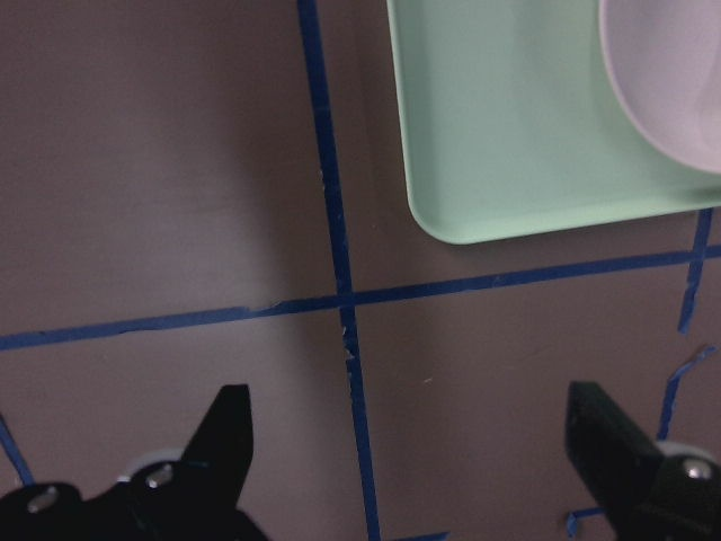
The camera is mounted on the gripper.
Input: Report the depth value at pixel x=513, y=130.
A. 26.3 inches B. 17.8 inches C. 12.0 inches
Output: C
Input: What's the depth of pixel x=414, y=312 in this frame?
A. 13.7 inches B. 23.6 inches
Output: A
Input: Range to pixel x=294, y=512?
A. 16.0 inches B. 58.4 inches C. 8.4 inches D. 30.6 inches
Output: A
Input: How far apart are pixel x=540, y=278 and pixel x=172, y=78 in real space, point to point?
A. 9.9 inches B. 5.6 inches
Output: A
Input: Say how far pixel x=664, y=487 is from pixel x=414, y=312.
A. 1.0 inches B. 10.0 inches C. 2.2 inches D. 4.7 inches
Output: B
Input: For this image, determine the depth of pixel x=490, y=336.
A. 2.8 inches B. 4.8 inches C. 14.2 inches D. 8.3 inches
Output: C
